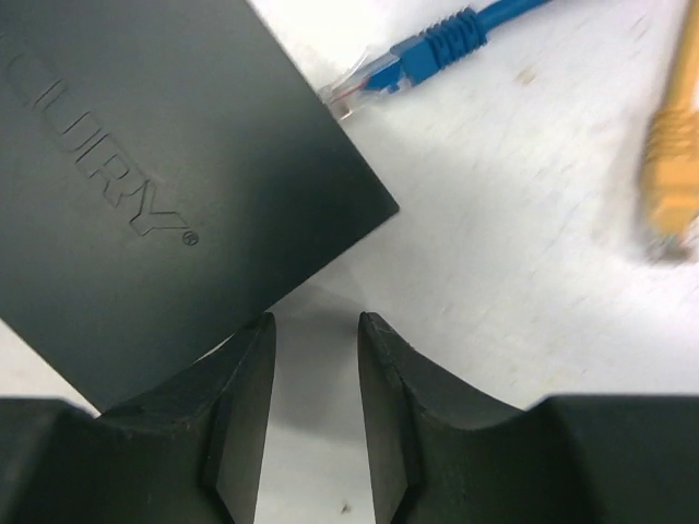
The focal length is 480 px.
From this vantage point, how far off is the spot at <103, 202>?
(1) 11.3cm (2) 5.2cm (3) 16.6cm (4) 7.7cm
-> (1)
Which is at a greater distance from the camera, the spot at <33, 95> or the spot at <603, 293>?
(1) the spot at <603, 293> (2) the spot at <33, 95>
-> (1)
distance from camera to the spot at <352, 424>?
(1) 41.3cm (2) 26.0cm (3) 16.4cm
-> (3)
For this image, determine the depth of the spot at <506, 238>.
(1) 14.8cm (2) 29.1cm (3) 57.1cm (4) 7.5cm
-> (1)
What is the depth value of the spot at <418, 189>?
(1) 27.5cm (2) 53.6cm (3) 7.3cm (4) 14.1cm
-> (4)
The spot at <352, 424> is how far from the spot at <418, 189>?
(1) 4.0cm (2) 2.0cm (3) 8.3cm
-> (3)
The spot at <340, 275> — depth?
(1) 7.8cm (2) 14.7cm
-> (2)
